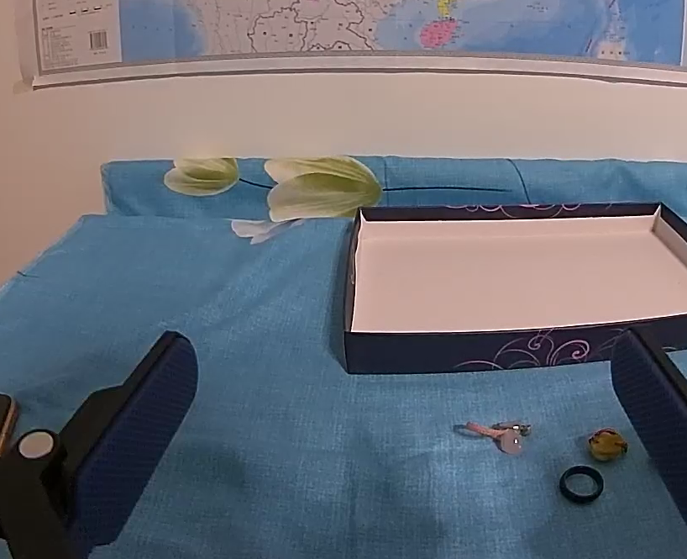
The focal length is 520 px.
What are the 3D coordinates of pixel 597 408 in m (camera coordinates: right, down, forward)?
(0.143, 0.080, 0.269)

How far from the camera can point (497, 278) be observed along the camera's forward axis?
396 mm

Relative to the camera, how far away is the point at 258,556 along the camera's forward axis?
20.6 centimetres

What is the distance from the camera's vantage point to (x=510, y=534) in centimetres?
20.9

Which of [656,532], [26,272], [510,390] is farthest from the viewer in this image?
[26,272]

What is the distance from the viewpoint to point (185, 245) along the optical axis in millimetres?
464

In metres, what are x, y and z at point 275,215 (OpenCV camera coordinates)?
(-0.074, -0.068, 0.553)

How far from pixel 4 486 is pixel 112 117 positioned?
583 mm

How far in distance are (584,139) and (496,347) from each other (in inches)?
12.80

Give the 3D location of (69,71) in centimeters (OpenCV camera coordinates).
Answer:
(-34.3, -23.4, 53.1)

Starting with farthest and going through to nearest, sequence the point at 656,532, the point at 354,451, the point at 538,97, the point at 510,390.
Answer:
the point at 538,97 > the point at 510,390 > the point at 354,451 > the point at 656,532

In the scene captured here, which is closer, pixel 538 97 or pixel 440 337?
pixel 440 337

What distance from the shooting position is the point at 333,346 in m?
0.338

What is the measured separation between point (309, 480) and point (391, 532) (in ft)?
0.162

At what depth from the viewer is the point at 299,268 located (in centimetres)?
42.4

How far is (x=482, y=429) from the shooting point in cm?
26.5

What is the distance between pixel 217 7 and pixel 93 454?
0.517 meters

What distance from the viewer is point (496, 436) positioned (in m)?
0.261

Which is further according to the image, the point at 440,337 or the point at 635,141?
the point at 635,141

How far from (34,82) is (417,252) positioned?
1.713 feet

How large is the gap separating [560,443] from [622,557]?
0.257 ft

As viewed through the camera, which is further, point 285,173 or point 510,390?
point 285,173

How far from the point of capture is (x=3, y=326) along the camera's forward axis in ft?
1.119
